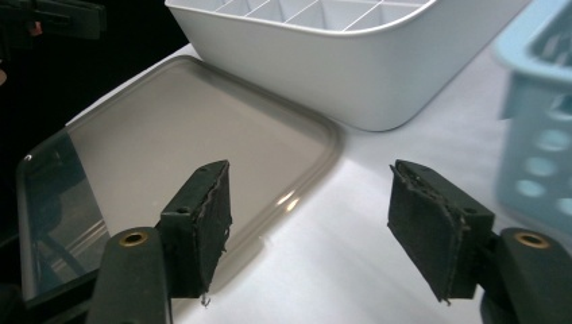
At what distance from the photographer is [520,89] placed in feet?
0.329

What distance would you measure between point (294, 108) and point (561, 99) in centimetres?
17.4

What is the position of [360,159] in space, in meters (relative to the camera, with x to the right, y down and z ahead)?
(0.050, -0.001, 0.193)

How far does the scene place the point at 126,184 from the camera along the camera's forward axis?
25.2 cm

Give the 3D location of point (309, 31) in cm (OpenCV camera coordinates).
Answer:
(1.4, -7.5, 16.8)

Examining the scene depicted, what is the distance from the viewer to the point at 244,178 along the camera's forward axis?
8.41 inches

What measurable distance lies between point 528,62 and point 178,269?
121 mm

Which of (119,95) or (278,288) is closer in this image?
(278,288)

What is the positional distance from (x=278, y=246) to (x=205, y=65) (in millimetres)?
270

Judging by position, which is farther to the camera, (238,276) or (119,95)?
(119,95)

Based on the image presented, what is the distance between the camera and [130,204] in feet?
0.766

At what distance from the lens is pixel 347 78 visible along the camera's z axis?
0.579 ft

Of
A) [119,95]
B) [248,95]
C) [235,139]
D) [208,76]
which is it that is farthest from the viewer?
[119,95]

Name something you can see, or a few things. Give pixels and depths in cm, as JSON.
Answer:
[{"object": "box", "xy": [351, 61], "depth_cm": 16.3}]

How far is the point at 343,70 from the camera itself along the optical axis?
17.3 cm

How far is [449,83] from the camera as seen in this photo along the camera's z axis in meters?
0.216

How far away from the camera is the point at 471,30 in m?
0.192

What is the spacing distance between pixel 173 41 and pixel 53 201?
0.941ft
